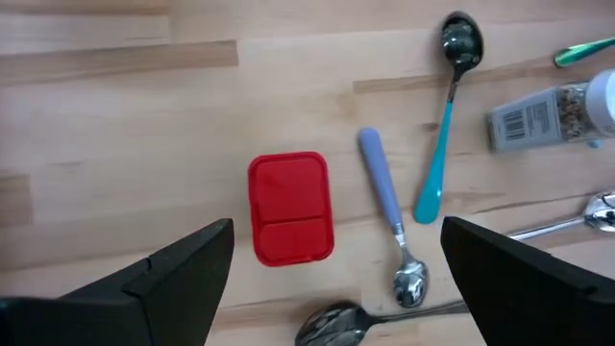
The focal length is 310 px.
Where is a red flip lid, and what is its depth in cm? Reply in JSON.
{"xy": [286, 176], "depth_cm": 18.4}
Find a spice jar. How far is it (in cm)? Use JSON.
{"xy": [564, 114], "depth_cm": 21.4}
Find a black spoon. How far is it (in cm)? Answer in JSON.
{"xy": [336, 327], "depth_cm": 24.2}
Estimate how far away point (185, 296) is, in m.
0.07
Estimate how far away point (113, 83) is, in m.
0.25
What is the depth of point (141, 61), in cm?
25.2
